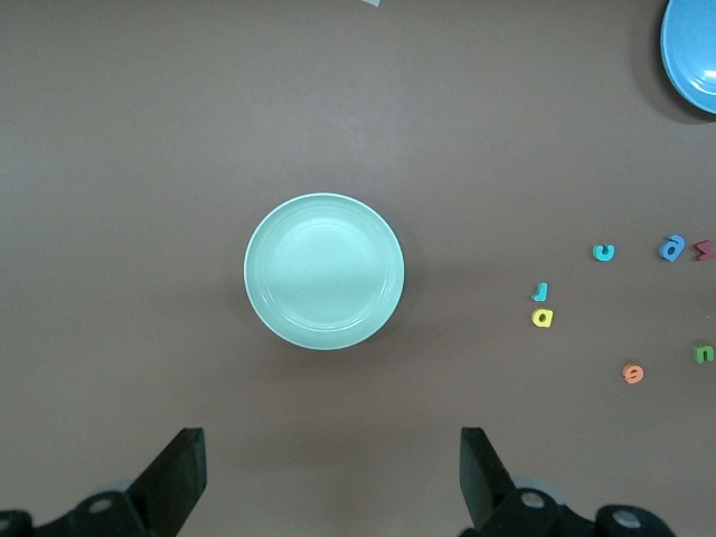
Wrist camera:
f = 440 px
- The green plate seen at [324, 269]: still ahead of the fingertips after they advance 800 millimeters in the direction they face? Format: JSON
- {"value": false}
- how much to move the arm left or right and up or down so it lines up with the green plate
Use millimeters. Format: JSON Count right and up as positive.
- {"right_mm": -37, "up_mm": 33}
